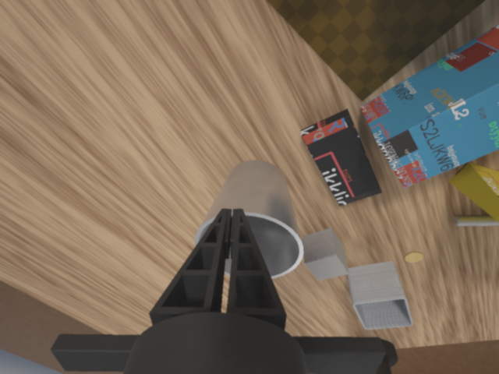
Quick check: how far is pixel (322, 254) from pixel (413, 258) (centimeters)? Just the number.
11.8
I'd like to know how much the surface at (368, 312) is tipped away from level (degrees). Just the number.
89
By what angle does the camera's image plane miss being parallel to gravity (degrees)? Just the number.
49
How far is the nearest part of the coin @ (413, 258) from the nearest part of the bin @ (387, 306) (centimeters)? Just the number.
1.2
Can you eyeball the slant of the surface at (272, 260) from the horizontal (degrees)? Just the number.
81
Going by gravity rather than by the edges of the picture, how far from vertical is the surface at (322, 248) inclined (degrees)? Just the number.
0
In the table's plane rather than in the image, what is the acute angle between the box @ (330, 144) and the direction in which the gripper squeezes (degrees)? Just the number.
58
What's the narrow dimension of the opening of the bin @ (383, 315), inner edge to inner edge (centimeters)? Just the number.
5.1
